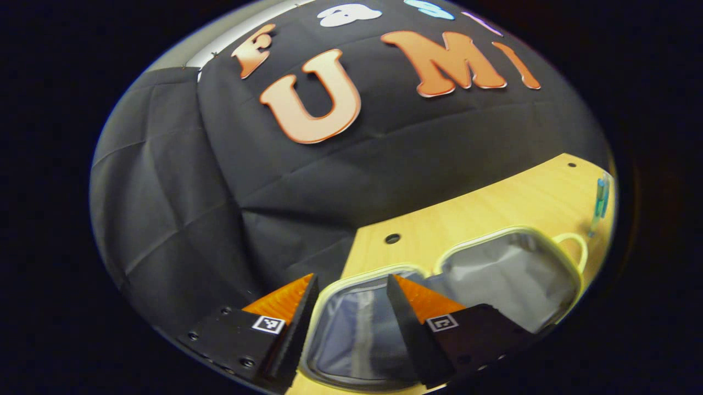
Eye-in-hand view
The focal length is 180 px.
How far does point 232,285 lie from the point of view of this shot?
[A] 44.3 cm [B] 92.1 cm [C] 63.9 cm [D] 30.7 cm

[A]

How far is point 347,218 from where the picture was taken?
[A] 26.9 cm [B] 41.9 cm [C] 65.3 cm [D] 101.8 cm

[C]

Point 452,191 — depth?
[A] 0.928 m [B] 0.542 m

[B]

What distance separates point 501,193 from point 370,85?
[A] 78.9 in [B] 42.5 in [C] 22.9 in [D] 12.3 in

[C]

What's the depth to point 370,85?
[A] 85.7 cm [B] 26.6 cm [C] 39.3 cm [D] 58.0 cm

[C]

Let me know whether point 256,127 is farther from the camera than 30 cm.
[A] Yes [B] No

[A]

